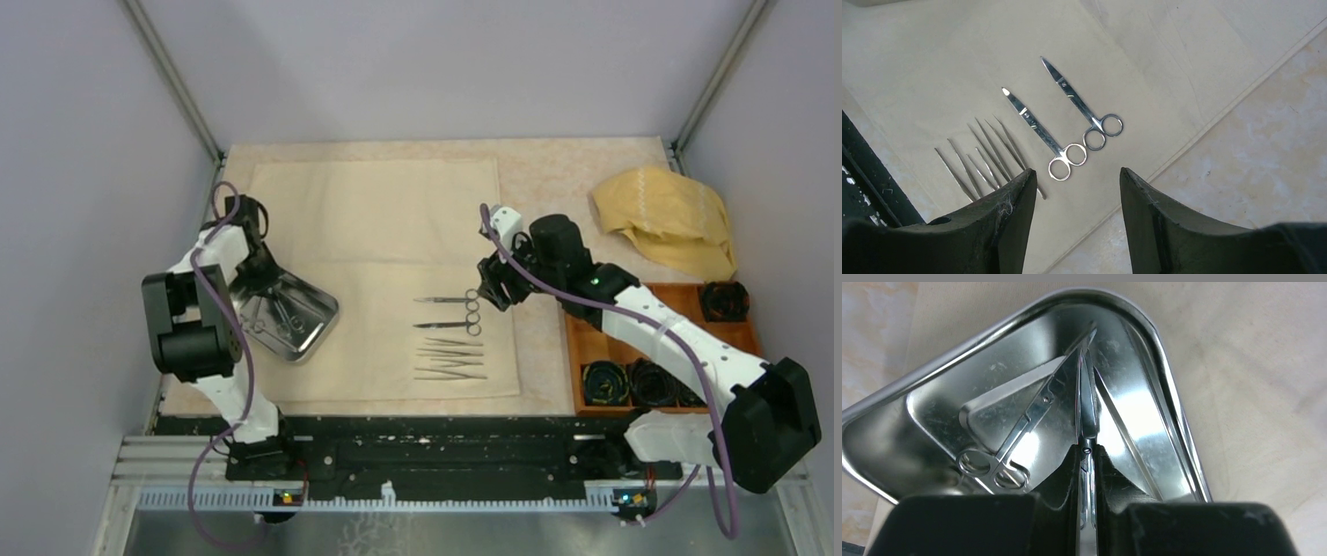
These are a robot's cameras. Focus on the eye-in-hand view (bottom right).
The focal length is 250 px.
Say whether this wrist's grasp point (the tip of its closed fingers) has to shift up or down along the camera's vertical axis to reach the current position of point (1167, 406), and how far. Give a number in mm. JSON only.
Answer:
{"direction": "up", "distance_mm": 27}

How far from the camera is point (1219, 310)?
117 mm

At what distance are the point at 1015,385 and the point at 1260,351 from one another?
0.134 m

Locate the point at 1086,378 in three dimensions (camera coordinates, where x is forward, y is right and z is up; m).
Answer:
(0.127, -0.001, 0.021)

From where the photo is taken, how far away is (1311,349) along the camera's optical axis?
0.127 m

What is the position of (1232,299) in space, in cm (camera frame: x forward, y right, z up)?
(11.5, 6.7, 5.6)

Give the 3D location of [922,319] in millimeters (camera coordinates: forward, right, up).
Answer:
(122, -83, 50)

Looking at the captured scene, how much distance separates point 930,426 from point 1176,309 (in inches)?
6.38

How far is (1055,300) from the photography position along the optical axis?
4.40 inches

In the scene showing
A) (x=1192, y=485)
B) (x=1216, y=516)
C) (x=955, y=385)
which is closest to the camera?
(x=1216, y=516)

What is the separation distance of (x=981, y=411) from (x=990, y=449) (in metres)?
0.031

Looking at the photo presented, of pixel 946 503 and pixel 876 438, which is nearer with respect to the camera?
pixel 946 503

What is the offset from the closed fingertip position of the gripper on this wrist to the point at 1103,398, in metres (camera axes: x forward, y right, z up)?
(-0.003, 0.009, 0.031)

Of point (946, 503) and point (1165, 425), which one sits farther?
point (1165, 425)

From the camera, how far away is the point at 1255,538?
0.098ft

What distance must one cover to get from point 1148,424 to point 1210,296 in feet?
0.252

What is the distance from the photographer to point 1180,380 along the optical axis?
138mm

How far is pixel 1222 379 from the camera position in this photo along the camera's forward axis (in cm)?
13.7

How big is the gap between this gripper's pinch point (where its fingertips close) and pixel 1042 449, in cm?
3.7

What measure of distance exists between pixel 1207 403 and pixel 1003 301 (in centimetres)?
12.4

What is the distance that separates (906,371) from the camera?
0.139 metres

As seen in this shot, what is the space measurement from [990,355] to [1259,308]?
5.36 inches

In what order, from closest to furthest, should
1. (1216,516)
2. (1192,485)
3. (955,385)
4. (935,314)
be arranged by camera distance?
(1216,516) < (935,314) < (955,385) < (1192,485)

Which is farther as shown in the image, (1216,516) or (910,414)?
(910,414)

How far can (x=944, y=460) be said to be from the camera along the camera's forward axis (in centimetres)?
17.1

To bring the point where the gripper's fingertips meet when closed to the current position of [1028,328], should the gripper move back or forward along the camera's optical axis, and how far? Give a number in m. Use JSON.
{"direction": "back", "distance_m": 0.028}

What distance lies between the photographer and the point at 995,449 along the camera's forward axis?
17.0cm
